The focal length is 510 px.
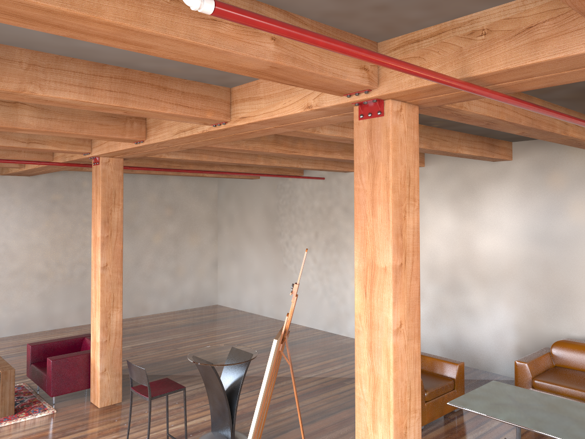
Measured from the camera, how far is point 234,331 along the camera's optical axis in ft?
32.9

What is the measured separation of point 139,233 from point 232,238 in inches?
87.0

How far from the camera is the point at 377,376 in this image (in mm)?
3028

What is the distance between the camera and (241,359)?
5.10m

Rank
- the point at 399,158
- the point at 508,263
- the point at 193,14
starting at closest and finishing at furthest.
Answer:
the point at 193,14
the point at 399,158
the point at 508,263

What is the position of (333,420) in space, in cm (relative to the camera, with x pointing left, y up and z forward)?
(-47, -258, 582)

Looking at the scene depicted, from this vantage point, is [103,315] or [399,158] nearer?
[399,158]

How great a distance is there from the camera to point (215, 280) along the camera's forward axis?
506 inches

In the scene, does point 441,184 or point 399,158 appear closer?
point 399,158

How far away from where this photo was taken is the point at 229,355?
522 cm

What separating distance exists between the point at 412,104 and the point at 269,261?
8563mm

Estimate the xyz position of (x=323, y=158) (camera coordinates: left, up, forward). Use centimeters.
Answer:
(-42, 52, 690)

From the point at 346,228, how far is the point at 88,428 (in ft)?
18.3

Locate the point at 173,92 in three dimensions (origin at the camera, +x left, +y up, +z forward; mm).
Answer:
(860, 748, 3671)

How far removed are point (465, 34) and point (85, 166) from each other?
229 inches

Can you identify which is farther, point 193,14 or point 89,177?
point 89,177

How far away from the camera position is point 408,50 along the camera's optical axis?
2.76 metres

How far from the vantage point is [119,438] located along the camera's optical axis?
5382 millimetres

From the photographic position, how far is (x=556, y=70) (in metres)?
2.39

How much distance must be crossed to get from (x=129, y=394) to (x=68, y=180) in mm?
5453

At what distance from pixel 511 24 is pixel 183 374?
669 cm

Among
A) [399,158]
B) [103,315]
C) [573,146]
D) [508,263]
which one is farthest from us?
[508,263]

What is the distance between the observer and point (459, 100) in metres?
3.04
